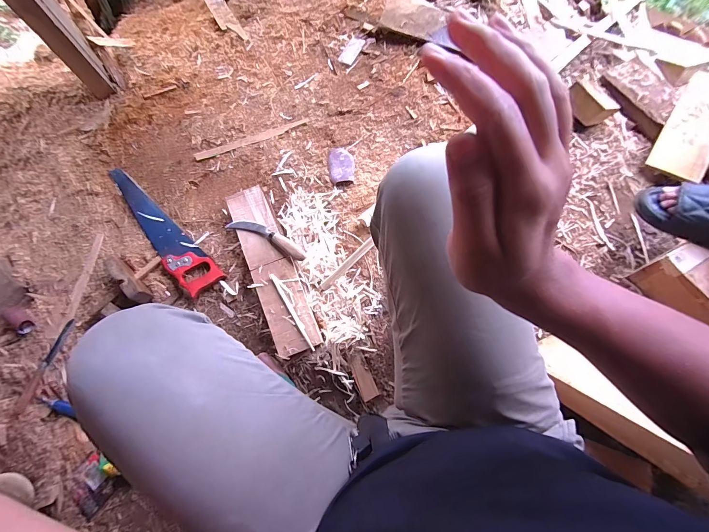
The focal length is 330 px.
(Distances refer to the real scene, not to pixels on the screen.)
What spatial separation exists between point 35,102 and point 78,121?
0.120m

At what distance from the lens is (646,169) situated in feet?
2.915

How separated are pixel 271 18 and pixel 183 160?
0.508 metres

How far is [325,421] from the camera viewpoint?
44.1 cm

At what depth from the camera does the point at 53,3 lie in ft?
2.283

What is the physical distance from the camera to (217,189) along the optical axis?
0.846 meters

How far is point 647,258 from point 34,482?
4.726 feet

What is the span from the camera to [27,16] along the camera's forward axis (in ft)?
2.140

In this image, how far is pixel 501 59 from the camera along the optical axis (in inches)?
6.26

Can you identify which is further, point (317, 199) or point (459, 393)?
point (317, 199)

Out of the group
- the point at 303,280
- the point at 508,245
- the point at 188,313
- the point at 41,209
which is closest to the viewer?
the point at 508,245

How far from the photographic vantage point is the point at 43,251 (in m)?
0.803

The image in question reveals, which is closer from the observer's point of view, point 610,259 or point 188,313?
point 188,313

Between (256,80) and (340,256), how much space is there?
573mm

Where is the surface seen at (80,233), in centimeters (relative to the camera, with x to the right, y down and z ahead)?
(-69.3, -8.3, 81.4)

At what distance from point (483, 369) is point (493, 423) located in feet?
0.239

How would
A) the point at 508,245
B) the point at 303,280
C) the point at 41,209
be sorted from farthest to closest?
the point at 41,209 → the point at 303,280 → the point at 508,245

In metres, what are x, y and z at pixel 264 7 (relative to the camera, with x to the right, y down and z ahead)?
(-0.273, -0.777, 0.983)

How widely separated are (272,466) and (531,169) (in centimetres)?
36.8

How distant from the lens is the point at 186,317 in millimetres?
373

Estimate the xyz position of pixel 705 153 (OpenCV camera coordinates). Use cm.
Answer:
(86.6, -27.7, 85.4)

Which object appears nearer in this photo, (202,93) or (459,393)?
(459,393)

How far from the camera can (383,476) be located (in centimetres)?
34.4
